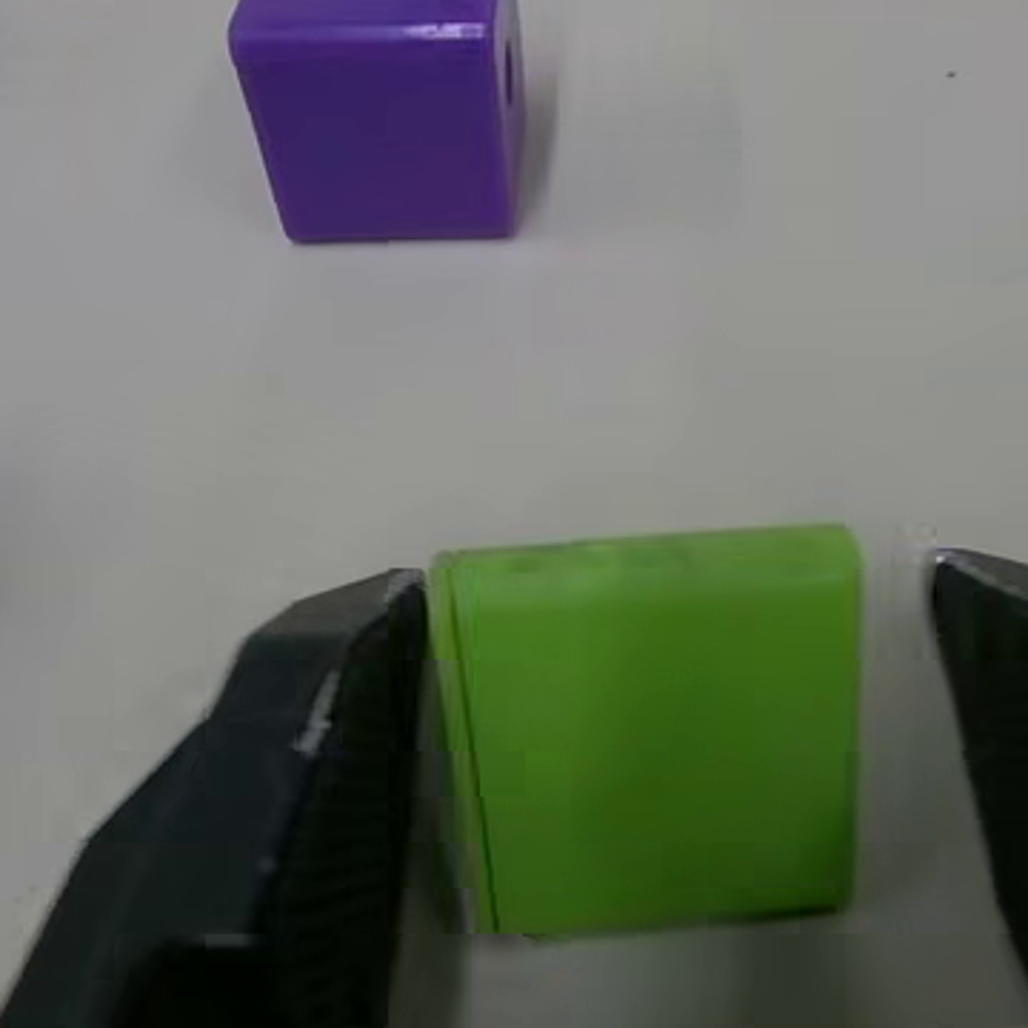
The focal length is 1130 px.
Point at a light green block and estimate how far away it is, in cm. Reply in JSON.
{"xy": [649, 729], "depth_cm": 8.5}
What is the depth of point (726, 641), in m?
0.082
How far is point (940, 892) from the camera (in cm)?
8.7
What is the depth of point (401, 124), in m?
0.127
